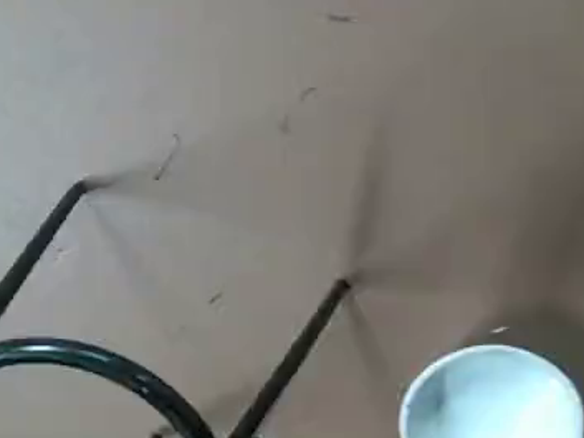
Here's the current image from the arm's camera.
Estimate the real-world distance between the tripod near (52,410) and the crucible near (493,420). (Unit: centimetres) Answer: Just about 19.0 cm.
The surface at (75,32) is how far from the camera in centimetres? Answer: About 23.6 cm from the camera.
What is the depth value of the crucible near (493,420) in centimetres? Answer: Maybe 25.1 cm.
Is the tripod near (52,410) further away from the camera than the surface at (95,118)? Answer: Yep
